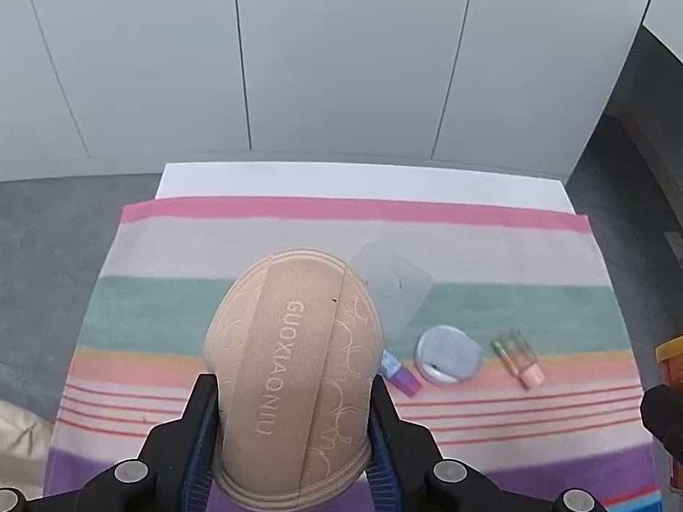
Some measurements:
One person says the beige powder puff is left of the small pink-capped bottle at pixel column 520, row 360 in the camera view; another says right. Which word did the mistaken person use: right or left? Right
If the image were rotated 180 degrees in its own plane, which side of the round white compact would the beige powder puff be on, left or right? Right
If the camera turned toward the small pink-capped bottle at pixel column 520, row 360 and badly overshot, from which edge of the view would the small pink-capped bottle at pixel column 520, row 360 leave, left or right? Left
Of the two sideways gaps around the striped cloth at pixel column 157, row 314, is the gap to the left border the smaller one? Yes
